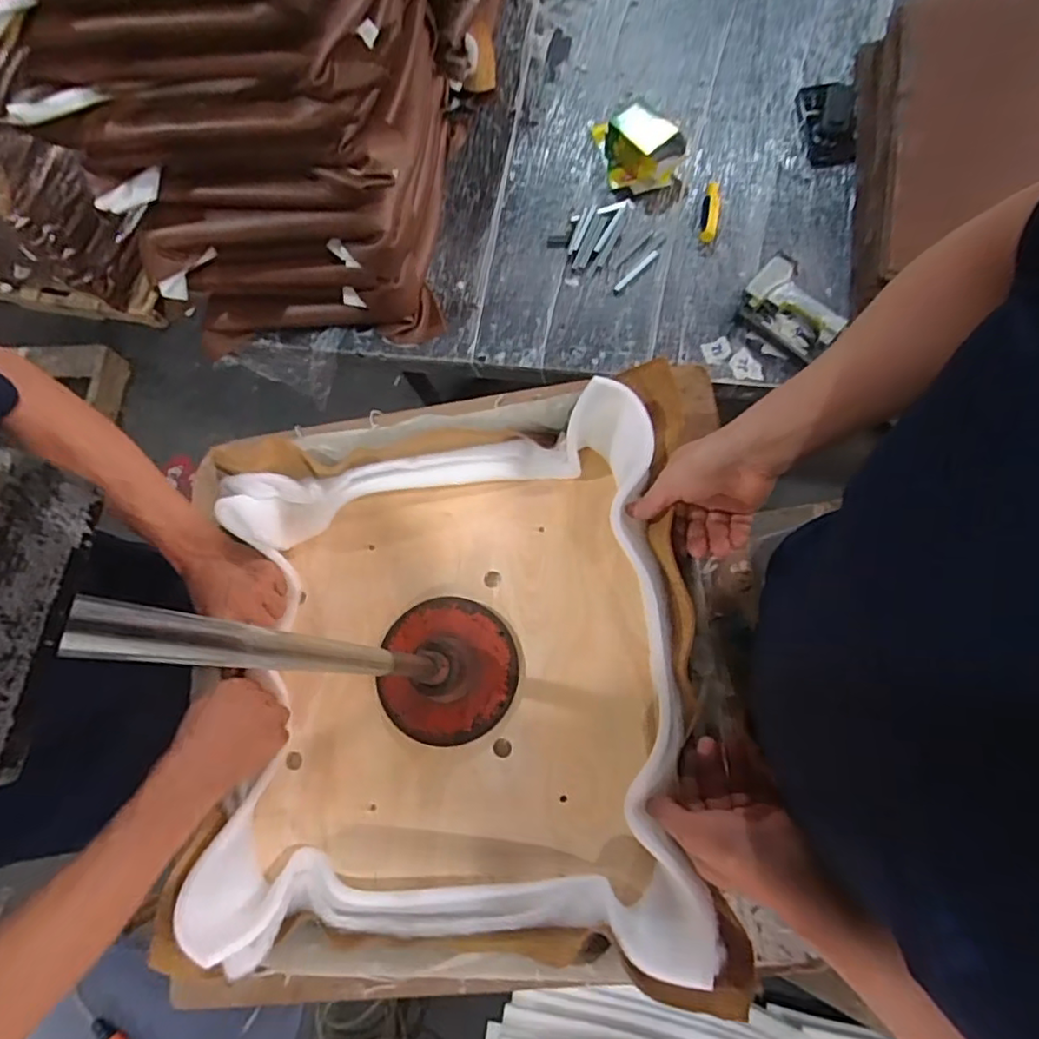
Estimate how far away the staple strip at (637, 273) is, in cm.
112.1
